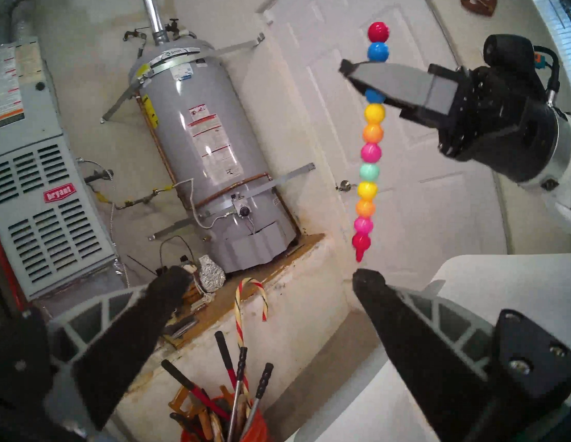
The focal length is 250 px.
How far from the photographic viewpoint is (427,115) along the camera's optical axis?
176 millimetres

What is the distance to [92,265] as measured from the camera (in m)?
0.817

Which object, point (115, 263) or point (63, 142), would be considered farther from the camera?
point (115, 263)

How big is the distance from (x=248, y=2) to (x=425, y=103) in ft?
5.782

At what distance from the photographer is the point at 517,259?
0.445m

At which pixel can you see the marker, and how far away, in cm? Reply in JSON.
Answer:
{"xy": [369, 160], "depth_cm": 20.4}

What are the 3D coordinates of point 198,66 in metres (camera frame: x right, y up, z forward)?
(-0.501, 0.906, 1.349)

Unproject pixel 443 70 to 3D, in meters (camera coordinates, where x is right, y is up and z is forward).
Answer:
(0.115, 0.107, 0.162)

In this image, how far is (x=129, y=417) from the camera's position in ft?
2.570

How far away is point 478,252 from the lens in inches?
45.39

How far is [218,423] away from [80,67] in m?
2.261

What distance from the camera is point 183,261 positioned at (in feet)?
4.966

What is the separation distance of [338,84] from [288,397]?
1.680m

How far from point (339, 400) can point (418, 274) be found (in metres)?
1.291

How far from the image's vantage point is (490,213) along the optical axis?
41.49 inches

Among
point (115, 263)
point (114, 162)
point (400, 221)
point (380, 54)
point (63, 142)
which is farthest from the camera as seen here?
point (114, 162)

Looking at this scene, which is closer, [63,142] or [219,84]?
[63,142]

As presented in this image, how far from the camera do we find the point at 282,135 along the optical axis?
5.280ft
